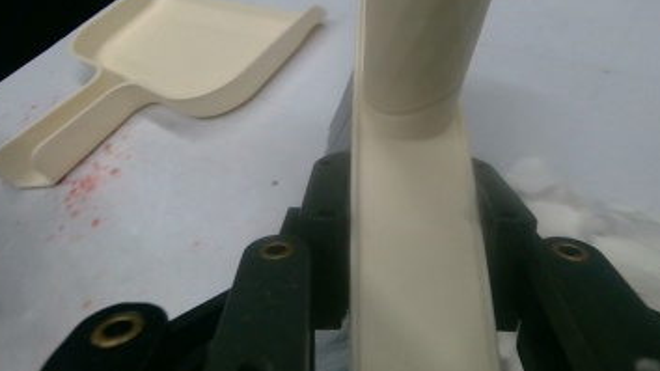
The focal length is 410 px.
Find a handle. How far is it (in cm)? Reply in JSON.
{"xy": [41, 153], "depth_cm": 21.6}
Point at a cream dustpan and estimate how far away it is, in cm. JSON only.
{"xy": [185, 49], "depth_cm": 28.1}
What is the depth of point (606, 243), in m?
0.14
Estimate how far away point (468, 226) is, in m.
0.08
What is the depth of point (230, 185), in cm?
19.8
